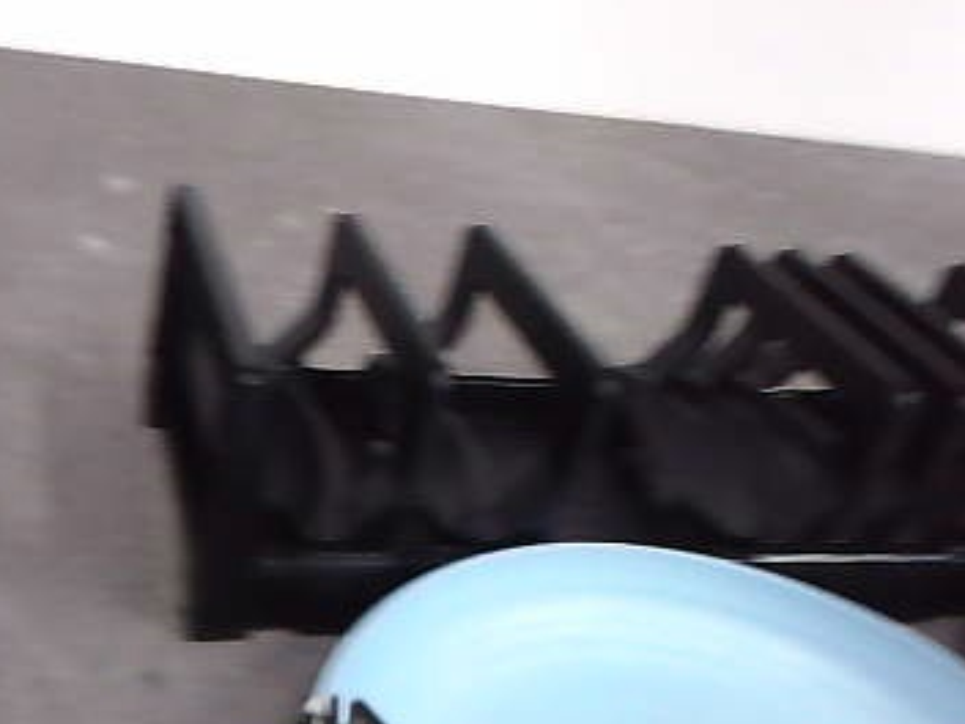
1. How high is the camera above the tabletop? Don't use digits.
twenty-one centimetres
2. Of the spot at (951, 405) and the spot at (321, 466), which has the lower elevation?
the spot at (321, 466)
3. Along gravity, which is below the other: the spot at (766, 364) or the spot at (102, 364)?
the spot at (102, 364)
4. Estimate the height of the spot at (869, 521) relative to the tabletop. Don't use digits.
three centimetres
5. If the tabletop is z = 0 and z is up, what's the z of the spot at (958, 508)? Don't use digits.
four centimetres
